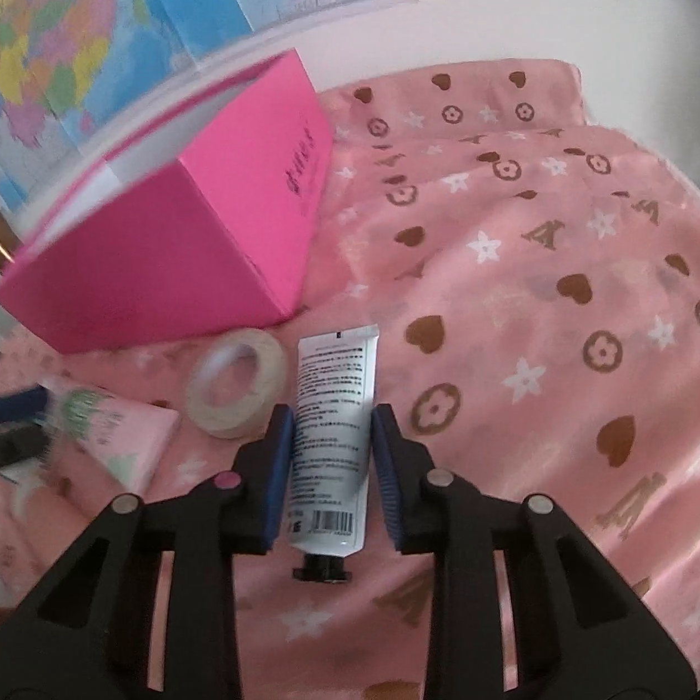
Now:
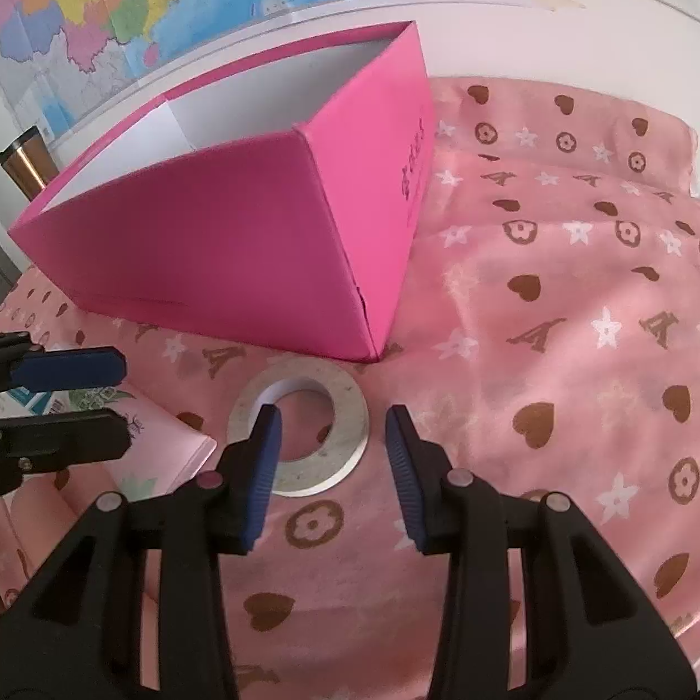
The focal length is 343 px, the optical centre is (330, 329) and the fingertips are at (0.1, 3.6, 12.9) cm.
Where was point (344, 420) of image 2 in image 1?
[265, 365]
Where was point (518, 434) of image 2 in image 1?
[412, 345]
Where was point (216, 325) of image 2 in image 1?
[167, 327]
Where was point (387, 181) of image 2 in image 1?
[274, 184]
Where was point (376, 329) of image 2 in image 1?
[282, 295]
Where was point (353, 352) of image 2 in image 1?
[268, 317]
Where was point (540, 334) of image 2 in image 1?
[420, 265]
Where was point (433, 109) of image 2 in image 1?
[325, 119]
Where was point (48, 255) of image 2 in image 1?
[26, 313]
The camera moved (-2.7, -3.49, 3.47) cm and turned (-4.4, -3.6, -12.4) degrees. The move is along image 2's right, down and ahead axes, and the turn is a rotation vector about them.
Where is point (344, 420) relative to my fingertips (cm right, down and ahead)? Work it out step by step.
Same point in image 1: (265, 365)
Lens distortion: small
Without the rotation = (265, 365) rotated by (4.4, 3.6, 12.4) degrees = (284, 326)
Parallax in y = 326 - 420 = -94 px
Pixels from centre = 326 - 329 = -3 px
Depth = (focal length * move down - pixels from centre * move ahead) / parallax = (343 * (-3.49) - (-3) * 3.47) / (-94) = (-1197.07 - (-10.41)) / (-94) = -1186.66 / (-94) = 12.6 cm
Right of the camera = (x - centre x) * depth / focal length = (344 - 330) * 12.6 / 343 = 0.5 cm
Down from the camera = (y - centre y) * depth / focal length = (420 - 329) * 12.6 / 343 = 3.3 cm
Offset = (right, down, depth) - fingertips = (0.5, 3.3, 12.6) - (0.1, 3.6, 12.9) = (0.4, -0.3, -0.3) cm
Would the fingertips close on that exact spot? yes
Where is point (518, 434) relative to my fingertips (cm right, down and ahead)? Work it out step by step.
Same point in image 1: (412, 345)
Lens distortion: too large to triangulate
Depth by eye: about 10.9 cm
Right of the camera: about 7.0 cm
Down from the camera: about 3.9 cm
Offset = (right, down, depth) - fingertips = (7.0, 3.9, 10.9) - (0.1, 3.6, 12.9) = (6.9, 0.3, -2.0) cm
Would the fingertips close on that exact spot? no
